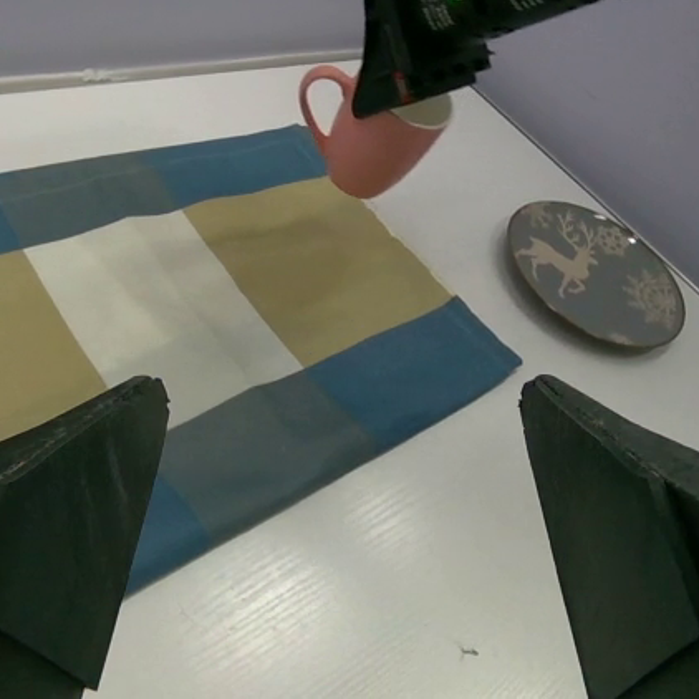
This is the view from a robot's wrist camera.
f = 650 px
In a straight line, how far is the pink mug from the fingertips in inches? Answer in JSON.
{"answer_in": 15}
